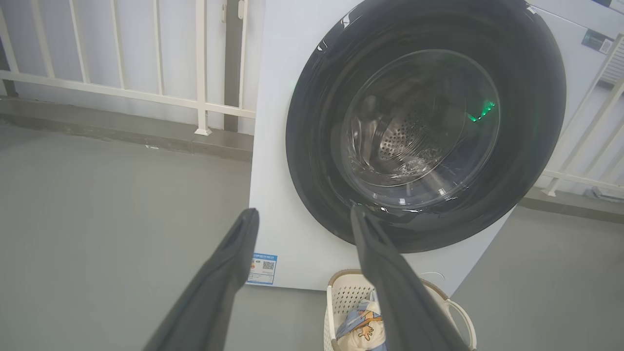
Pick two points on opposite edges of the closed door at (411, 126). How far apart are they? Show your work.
Actual size ≈ 47.3 cm
Endpoints: (286, 126), (560, 126)
Size in pixels = 560 - 286 = 274 px
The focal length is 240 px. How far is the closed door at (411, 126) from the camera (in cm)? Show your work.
Distance = focal length × actual size / size in pixels = 240 × 47.3 / 274 = 41.4 cm
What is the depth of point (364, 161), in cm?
50.1
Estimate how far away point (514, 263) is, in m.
0.966
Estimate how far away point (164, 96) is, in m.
1.206
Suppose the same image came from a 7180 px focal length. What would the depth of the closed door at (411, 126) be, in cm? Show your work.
Distance = focal length × actual size / size in pixels = 7180 × 47.3 / 274 = 1239.5 cm
